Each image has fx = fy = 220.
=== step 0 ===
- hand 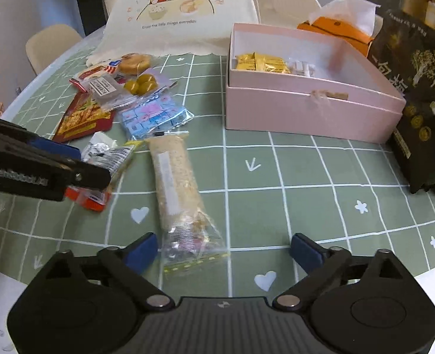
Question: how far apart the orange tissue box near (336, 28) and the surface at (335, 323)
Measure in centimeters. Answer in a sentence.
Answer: I get 43.7 centimetres.

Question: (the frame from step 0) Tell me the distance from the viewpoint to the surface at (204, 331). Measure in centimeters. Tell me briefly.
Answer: Close to 4.3 centimetres.

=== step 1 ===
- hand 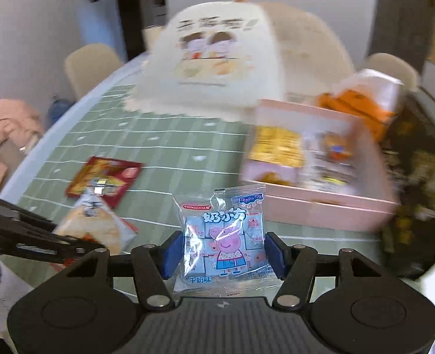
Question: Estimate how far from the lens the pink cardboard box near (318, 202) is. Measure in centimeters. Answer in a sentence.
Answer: The pink cardboard box near (318, 202) sits about 22.7 centimetres away.

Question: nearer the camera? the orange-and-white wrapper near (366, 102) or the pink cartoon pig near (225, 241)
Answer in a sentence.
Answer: The closer one is the pink cartoon pig.

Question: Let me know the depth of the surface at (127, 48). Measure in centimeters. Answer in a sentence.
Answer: The surface at (127, 48) sits about 278.6 centimetres away.

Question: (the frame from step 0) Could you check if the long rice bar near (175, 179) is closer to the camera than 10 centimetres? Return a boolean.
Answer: false

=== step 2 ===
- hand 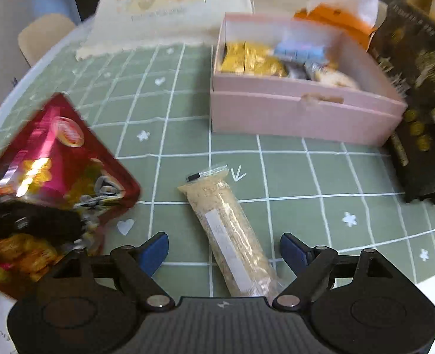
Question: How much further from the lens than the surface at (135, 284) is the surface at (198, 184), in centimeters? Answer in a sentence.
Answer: The surface at (198, 184) sits 10.8 centimetres further back.

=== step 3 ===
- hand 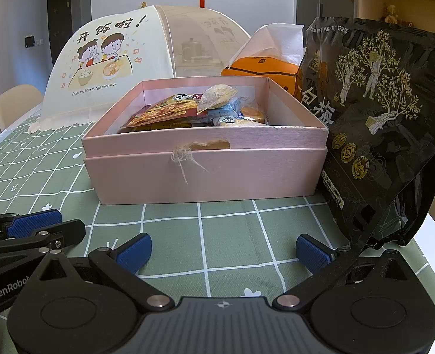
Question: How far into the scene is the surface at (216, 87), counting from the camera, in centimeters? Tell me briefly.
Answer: Roughly 22.2 centimetres from the viewpoint.

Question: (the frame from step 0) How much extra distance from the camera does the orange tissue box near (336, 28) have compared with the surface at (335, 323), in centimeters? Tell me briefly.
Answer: 24.8 centimetres.

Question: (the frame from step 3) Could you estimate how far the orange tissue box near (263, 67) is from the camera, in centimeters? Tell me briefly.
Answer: Around 32.3 centimetres.

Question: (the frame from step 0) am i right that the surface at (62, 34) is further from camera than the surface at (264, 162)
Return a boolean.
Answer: true

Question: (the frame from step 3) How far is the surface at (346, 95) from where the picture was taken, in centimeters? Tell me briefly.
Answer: Maybe 15.4 centimetres.

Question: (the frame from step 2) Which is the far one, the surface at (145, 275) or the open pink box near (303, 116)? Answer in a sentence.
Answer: The open pink box near (303, 116) is further.

